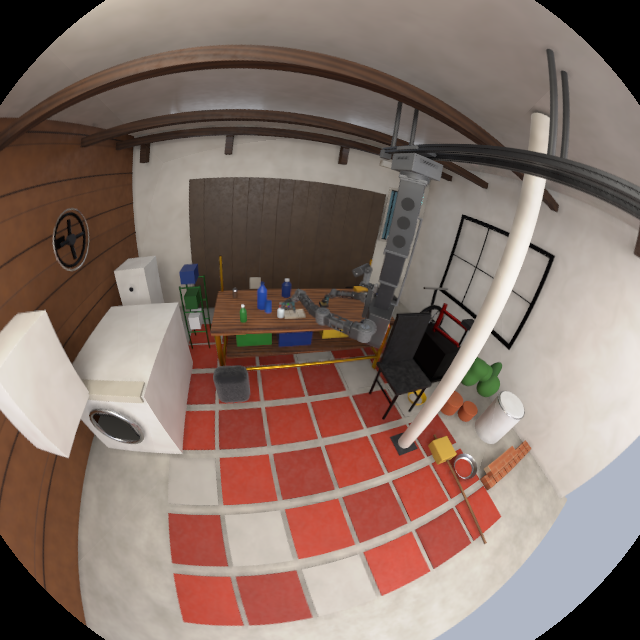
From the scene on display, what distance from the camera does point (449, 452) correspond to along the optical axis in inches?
73.52

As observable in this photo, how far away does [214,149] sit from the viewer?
7.984 ft

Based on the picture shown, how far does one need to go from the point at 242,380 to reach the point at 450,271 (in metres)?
3.539

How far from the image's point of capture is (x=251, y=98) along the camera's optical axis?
1.403m

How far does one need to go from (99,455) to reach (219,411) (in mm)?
1498

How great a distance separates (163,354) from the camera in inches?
64.26

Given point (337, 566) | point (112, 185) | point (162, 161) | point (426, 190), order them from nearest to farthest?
point (337, 566)
point (112, 185)
point (162, 161)
point (426, 190)

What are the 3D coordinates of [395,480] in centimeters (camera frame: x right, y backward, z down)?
(70.3, -172.4, 149.4)

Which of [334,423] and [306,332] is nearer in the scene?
[334,423]

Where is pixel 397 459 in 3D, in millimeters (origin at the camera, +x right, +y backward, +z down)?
(765, -1919, 1376)

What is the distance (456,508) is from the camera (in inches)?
55.88

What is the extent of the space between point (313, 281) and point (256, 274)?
0.994m

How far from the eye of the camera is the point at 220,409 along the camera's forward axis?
217.3 cm

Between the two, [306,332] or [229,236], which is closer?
[306,332]

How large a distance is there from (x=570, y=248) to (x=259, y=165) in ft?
13.801

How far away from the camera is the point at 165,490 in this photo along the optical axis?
1300 mm

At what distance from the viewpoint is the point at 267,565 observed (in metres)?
0.993

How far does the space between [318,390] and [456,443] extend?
1773 mm

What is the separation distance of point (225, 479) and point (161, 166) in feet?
13.009

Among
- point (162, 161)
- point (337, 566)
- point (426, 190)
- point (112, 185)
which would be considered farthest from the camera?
point (426, 190)

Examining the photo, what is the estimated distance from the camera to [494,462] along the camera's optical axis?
167.6cm

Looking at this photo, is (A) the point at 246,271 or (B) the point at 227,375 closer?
(B) the point at 227,375

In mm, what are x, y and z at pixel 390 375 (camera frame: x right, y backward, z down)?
(713, -2230, 561)
